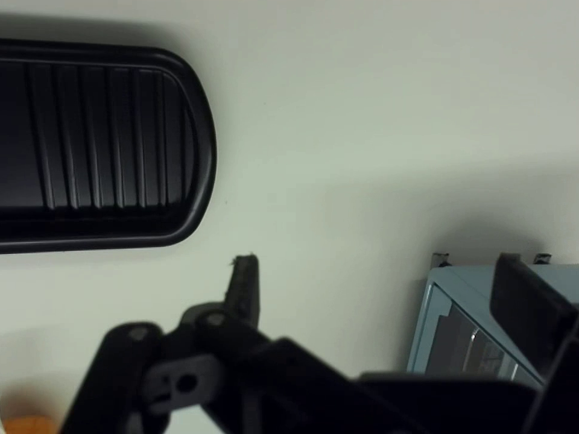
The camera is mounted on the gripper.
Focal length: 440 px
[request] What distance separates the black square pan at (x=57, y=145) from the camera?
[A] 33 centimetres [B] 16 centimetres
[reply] [A] 33 centimetres
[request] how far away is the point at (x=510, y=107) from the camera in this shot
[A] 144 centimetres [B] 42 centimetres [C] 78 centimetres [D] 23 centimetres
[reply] [B] 42 centimetres
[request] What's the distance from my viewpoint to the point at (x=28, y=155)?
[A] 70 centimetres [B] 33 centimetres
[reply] [B] 33 centimetres
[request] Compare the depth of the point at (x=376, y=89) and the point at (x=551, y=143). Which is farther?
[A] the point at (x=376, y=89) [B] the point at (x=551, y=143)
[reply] [B] the point at (x=551, y=143)
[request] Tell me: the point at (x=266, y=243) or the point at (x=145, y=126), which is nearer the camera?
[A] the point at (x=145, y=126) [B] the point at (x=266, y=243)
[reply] [A] the point at (x=145, y=126)
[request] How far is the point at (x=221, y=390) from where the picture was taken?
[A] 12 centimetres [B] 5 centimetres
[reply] [A] 12 centimetres
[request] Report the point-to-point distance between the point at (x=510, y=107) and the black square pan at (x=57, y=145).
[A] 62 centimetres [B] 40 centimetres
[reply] [B] 40 centimetres
